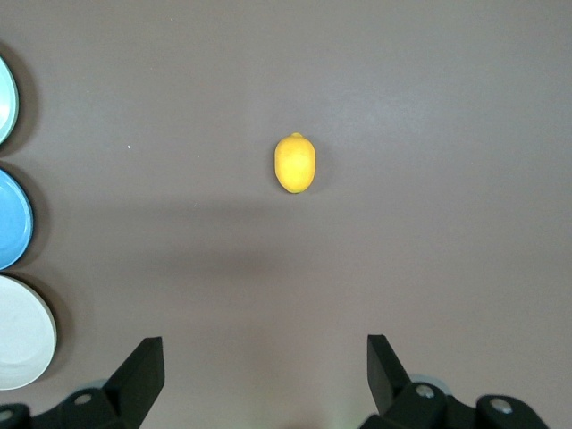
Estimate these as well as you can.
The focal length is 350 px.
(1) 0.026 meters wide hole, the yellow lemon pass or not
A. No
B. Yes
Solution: A.
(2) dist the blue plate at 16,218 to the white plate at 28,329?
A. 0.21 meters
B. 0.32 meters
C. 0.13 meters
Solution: A.
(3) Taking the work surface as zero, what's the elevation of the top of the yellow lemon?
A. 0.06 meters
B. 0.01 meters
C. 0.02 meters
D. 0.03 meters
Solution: A.
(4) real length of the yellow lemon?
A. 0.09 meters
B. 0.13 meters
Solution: A.
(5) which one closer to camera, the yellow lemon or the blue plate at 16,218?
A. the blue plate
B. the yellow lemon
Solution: B.
